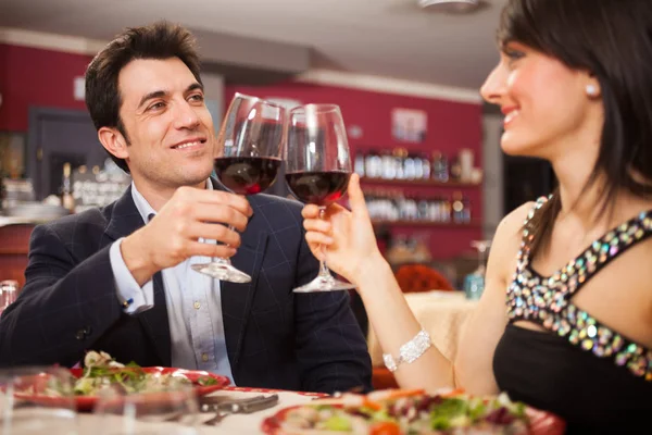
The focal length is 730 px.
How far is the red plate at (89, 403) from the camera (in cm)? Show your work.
Edges: (20, 396), (201, 396)
Actual size ≈ 28.1 cm
Size in pixels = 201 - 20 = 181 px
Depth = focal length * actual size / size in pixels = 730 * 28.1 / 181 = 113.3 cm
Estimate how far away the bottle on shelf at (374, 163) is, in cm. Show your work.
Edges: (372, 151), (374, 178)
Actual size ≈ 34.2 cm
Size in pixels = sqrt((374 - 372)^2 + (178 - 151)^2) = 27 px
Depth = focal length * actual size / size in pixels = 730 * 34.2 / 27 = 924.7 cm
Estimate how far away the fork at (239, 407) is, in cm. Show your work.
Edges: (200, 408), (276, 404)
Actual size ≈ 12.2 cm
Size in pixels = sqrt((276 - 200)^2 + (408 - 404)^2) = 76 px
Depth = focal length * actual size / size in pixels = 730 * 12.2 / 76 = 117.2 cm
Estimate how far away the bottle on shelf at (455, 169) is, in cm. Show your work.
Edges: (454, 156), (455, 180)
Actual size ≈ 34.0 cm
Size in pixels = sqrt((455 - 454)^2 + (180 - 156)^2) = 24 px
Depth = focal length * actual size / size in pixels = 730 * 34.0 / 24 = 1034.2 cm
